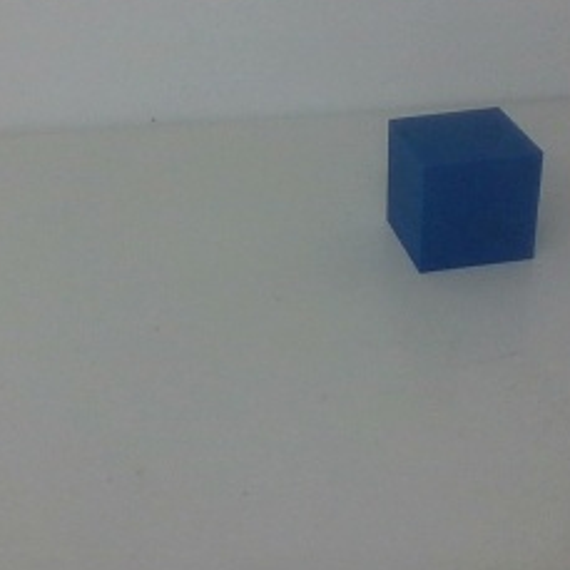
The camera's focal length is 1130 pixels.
> Is the blue cube located at x=464, y=160 more than 1 in wide?
yes
> left or right: which way must the blue cube located at x=464, y=160 shift to be centred horizontally in the frame?
left
